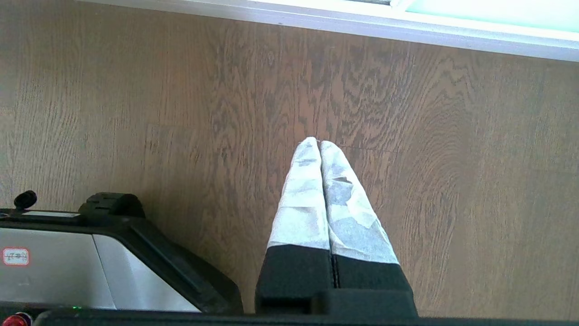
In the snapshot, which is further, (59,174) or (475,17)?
(59,174)

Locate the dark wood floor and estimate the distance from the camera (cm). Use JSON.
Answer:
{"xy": [429, 158], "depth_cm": 58.2}

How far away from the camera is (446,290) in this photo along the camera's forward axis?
1.984 ft

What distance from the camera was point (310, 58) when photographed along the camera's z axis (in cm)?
56.5

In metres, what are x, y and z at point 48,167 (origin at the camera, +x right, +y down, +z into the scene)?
(-0.492, 0.007, 0.584)

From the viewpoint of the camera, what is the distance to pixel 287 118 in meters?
0.575

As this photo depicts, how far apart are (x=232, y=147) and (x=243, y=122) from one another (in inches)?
2.08

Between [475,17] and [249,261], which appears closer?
[475,17]

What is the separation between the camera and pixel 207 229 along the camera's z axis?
59.4 centimetres

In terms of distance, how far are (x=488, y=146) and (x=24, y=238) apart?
786 millimetres

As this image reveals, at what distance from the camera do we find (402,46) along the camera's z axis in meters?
0.562

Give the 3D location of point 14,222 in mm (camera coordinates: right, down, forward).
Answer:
(-376, 81, 392)

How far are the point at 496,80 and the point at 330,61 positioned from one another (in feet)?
1.080

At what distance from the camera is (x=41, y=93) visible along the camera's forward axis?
572mm

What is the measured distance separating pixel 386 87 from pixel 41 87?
681mm

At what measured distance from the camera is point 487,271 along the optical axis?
1.974 feet

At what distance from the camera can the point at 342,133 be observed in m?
0.577
